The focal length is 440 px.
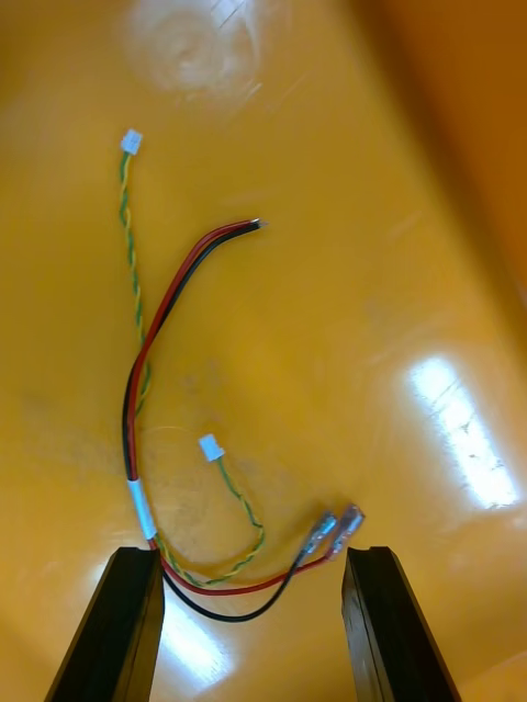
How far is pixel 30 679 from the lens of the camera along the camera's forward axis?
17.4cm

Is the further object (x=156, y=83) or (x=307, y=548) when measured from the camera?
(x=307, y=548)

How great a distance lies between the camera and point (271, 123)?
126 millimetres

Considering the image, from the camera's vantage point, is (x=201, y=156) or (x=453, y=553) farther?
(x=453, y=553)

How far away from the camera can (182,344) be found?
142 millimetres

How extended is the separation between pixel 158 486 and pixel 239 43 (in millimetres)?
143

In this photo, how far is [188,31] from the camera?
12.0 cm

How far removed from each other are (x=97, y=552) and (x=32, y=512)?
0.028 meters

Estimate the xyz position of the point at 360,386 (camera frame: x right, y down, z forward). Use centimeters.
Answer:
(3.6, 1.2, 14.7)

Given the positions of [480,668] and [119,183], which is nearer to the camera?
[119,183]

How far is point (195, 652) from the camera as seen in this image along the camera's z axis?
0.569ft

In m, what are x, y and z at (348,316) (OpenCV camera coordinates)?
(0.031, -0.011, 0.141)

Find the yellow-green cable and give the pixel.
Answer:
(133, 253)

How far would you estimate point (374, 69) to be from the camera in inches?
4.87

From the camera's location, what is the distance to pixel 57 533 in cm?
15.8

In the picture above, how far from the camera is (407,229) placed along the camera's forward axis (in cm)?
13.5

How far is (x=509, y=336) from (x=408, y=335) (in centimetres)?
3.5

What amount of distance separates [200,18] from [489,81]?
0.277 ft
